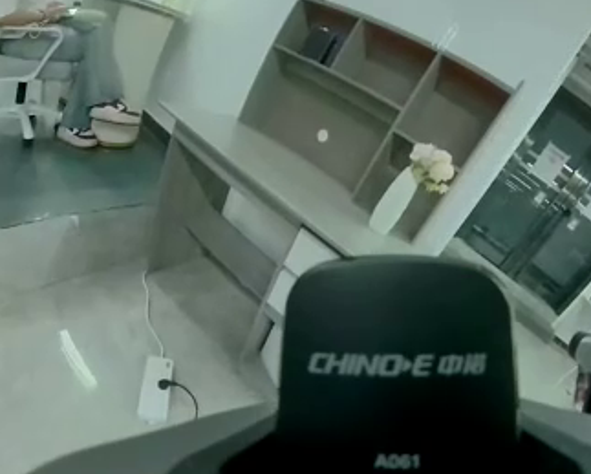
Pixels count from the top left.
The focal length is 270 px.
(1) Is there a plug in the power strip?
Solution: Yes, a black plug is in the power strip.
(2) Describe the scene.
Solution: A tilted view of an office shows a grey desk with a shelf unit on top and a white vase of pale flowers. A white power strip with a black plug lies on the floor, and a person sits on a chair at the upper left. A dark piece of equipment with white lettering fills the bottom of the view.
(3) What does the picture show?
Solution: It shows an office with a grey desk and shelves, a vase of flowers, a power strip on the floor and part of a seated person.
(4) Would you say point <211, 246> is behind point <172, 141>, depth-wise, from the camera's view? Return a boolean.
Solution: True
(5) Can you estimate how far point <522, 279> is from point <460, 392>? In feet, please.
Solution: 13.1 ft.
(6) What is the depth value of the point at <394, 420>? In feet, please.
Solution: 0.2 ft.
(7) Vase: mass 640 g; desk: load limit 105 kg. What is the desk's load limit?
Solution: 105 kg
